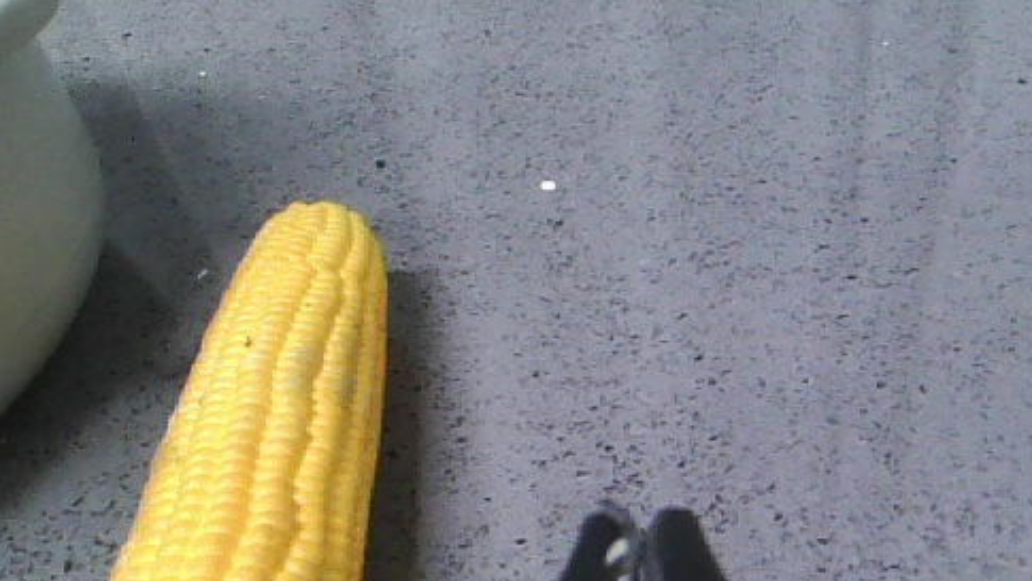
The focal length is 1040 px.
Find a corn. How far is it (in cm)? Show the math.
Pixel: (256, 465)
Opposite edges: (157, 453), (370, 504)
Span in the image = √((370 - 157)² + (504 - 453)²) = 219 px
Physical span ≈ 4.7 cm
Distance = focal length × physical span / span in the image = 1040 × 4.7 / 219 = 22.3 cm
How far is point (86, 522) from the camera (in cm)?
27.6
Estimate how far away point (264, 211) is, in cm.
37.7
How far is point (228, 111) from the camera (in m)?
0.433
